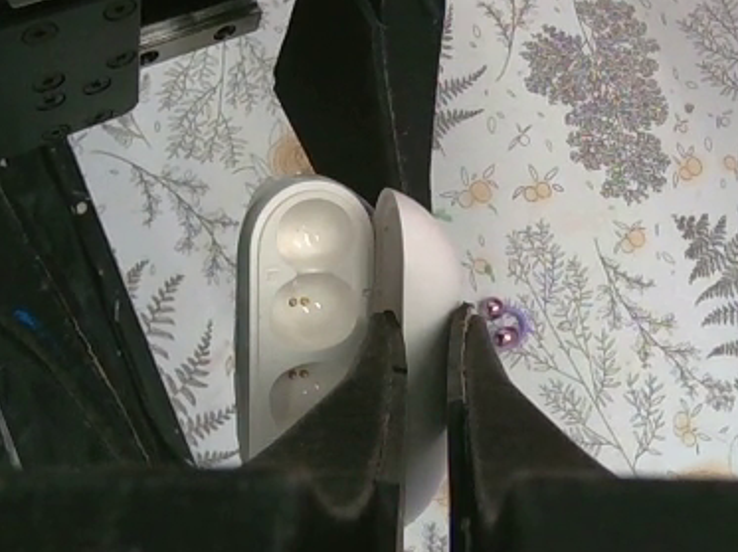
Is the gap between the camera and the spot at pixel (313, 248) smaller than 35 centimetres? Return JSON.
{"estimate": true}

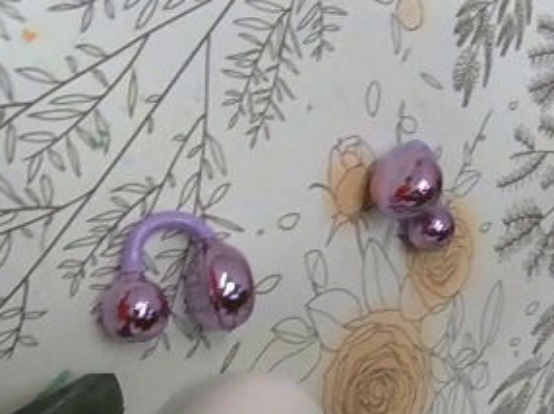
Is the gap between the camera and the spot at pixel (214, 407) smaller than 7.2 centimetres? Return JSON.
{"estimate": false}

